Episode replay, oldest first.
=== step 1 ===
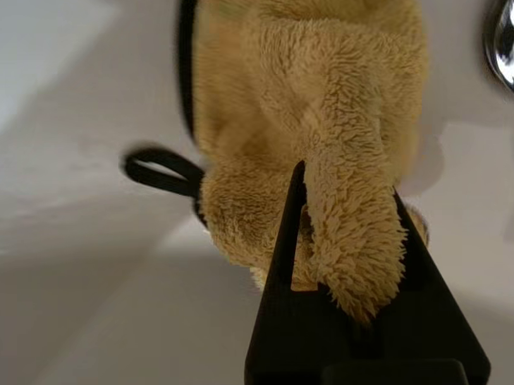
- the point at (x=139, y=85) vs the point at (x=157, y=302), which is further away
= point at (x=157, y=302)
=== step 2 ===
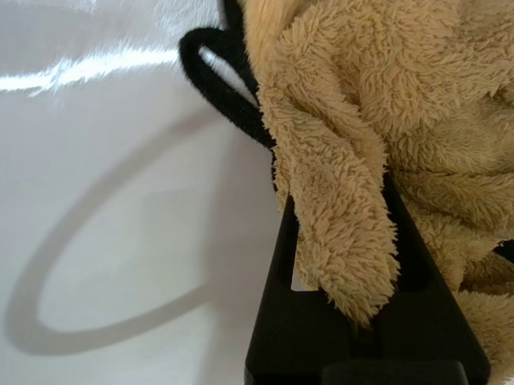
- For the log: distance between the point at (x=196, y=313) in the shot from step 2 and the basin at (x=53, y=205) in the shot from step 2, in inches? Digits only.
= 2.6
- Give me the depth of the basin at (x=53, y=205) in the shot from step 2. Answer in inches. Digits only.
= 6.0
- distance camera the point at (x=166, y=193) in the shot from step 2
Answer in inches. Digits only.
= 6.3
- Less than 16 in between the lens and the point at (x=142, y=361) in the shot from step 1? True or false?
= true
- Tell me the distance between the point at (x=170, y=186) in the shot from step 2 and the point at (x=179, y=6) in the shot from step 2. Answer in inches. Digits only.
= 2.5
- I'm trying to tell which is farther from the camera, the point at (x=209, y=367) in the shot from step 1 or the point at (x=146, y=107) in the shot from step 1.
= point at (x=209, y=367) in the shot from step 1
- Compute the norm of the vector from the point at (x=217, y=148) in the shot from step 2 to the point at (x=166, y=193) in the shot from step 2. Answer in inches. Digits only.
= 1.0
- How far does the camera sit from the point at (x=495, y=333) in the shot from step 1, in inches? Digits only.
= 10.4
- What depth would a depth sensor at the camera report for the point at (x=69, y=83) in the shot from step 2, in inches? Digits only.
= 6.0
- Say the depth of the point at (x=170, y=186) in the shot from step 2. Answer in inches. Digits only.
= 6.3
